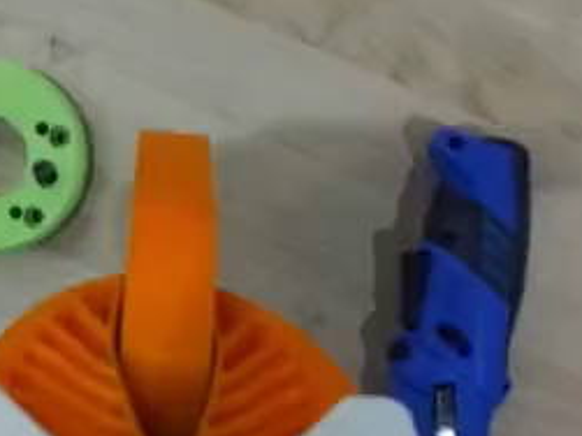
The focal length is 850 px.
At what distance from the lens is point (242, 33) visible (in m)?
0.401

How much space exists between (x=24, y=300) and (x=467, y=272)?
0.203m

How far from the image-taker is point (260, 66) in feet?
1.321

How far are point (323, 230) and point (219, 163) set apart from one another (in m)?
0.059

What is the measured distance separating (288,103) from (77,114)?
9.9 centimetres

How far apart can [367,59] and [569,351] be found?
16.8 cm

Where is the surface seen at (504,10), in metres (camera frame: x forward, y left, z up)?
(0.415, -0.095, 0.095)

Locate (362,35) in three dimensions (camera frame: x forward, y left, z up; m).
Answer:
(0.407, -0.032, 0.084)

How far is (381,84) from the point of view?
410 mm

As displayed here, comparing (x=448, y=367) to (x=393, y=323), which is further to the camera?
(x=393, y=323)

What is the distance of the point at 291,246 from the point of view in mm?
410

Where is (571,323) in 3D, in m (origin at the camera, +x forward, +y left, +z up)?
(0.427, -0.130, -0.050)

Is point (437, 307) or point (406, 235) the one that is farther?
point (406, 235)

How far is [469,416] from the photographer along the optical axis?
38.4 centimetres

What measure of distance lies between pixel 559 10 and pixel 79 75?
0.729 ft

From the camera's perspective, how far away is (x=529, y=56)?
41.8 cm

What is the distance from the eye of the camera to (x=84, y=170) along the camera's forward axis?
14.98 inches

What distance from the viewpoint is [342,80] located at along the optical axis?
408 mm

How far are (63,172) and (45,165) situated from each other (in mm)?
10

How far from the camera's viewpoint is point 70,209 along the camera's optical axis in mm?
383
